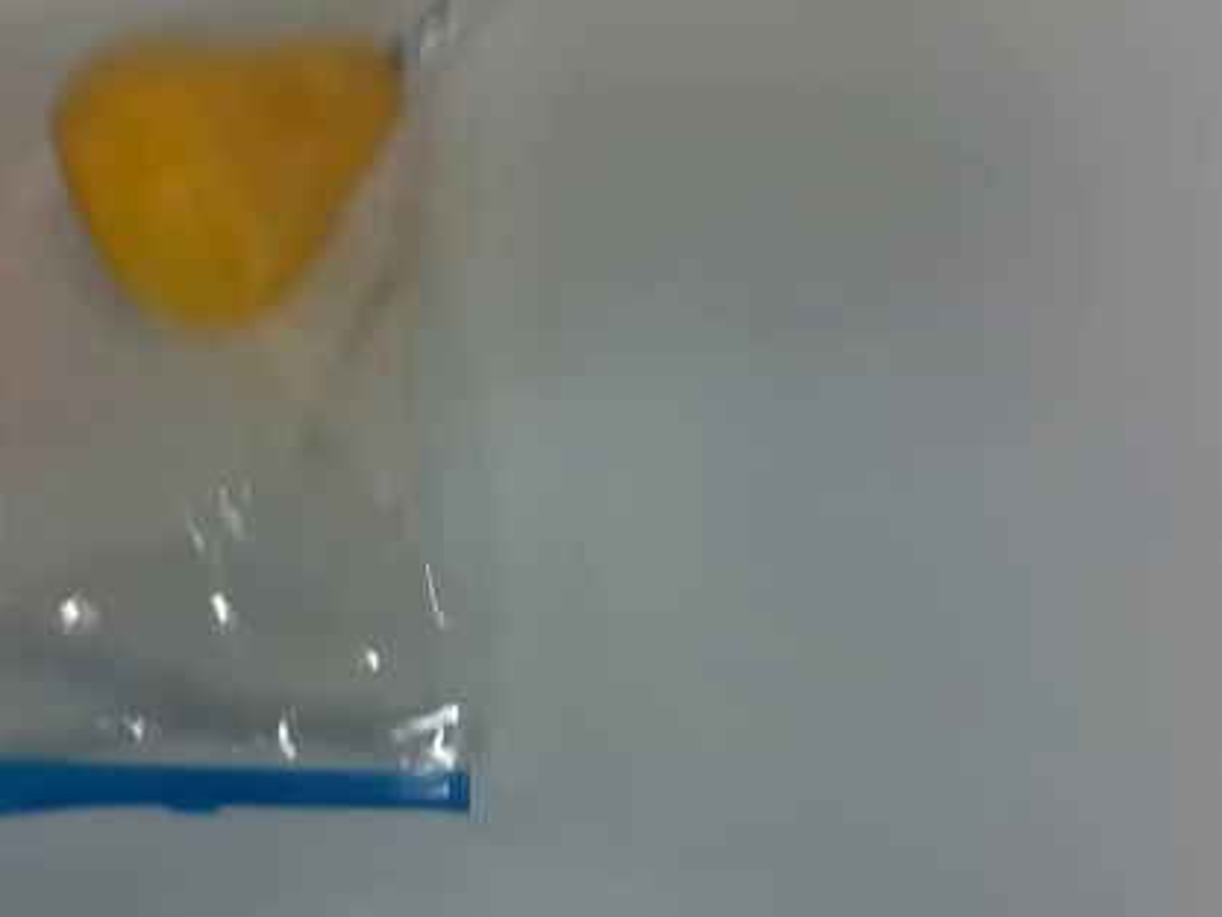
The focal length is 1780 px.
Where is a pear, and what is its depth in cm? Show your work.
Position in the image: (215, 160)
Opposite edges: (73, 188), (361, 180)
Apparent size = √((361 − 73)² + (188 − 180)²) = 288 px
Real size ≈ 7.3 cm
Depth = focal length × real size / apparent size = 1780 × 7.3 / 288 = 45.1 cm
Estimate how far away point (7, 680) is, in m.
0.446
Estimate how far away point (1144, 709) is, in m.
0.383
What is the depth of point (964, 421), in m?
0.411
